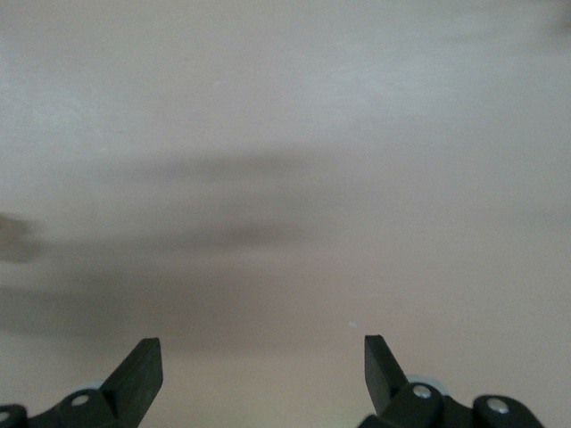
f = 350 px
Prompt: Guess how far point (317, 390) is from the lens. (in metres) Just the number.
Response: 0.571

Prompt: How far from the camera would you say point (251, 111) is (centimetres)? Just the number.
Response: 46.2

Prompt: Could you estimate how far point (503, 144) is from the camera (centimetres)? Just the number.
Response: 45.2

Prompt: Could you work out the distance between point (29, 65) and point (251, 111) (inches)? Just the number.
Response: 12.1

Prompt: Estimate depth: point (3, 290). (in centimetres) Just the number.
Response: 55.7

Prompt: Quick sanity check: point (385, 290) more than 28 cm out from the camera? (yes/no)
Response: yes

